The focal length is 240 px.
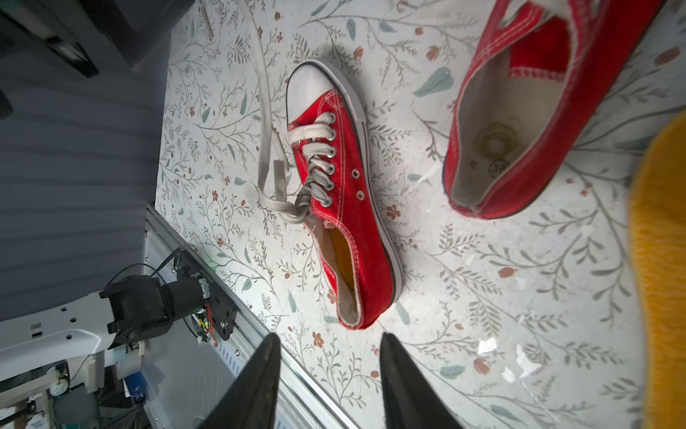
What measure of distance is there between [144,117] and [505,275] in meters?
0.680

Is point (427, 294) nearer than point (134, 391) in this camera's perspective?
Yes

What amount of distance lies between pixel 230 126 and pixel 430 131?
12.34 inches

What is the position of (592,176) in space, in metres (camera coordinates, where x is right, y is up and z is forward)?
(0.175, 0.021, 0.161)

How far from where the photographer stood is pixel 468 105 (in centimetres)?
14.9

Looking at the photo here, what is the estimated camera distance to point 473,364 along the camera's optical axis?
0.208 metres

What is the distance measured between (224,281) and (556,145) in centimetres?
45.8

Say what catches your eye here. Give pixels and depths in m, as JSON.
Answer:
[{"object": "empty shoe", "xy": [519, 112], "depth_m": 0.173}]

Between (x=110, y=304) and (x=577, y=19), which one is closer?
(x=577, y=19)

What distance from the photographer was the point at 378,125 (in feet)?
0.806

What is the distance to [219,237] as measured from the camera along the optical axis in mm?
428

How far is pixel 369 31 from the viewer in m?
0.245

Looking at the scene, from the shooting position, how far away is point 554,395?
179 millimetres

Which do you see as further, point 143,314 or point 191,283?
point 191,283

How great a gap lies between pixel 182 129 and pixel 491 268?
555mm

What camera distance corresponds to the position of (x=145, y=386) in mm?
689

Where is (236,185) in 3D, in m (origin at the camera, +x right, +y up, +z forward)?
(-0.155, 0.037, 0.390)

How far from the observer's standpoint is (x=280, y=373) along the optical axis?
0.069 metres
